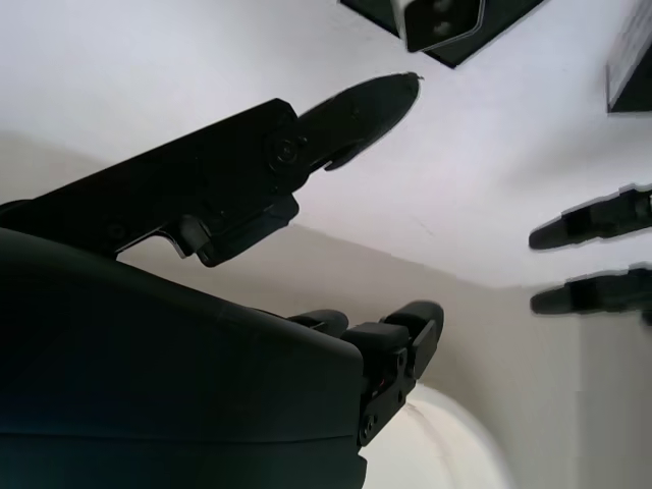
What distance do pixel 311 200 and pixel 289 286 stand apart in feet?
1.411

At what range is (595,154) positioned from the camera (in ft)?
1.221

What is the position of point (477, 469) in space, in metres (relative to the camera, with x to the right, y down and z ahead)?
(0.331, 0.519, 0.923)

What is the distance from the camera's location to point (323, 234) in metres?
0.770

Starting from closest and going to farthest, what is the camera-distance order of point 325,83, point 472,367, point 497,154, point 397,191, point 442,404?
point 325,83, point 497,154, point 397,191, point 442,404, point 472,367

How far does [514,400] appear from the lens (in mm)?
1021

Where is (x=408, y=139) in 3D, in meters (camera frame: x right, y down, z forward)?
(0.074, -0.108, 0.406)

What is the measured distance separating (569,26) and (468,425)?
86.1 cm

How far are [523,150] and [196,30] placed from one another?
311mm

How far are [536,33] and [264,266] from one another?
0.739 metres

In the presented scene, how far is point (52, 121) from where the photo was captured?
508mm

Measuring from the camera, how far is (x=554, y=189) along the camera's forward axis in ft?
1.472

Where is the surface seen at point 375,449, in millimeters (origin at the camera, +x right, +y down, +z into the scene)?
(103, 514, 1003)

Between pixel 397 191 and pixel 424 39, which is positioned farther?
pixel 397 191

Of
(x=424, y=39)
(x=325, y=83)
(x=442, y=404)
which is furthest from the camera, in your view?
(x=442, y=404)

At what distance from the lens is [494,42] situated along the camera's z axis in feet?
0.898

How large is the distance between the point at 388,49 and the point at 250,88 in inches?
5.54

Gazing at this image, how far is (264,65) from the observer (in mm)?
338

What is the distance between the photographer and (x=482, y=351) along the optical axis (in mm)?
1086

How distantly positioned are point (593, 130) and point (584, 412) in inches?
33.49

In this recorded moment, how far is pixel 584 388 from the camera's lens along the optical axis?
939 mm

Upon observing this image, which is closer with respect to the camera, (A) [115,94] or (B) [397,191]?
(A) [115,94]

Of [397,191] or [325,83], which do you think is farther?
[397,191]
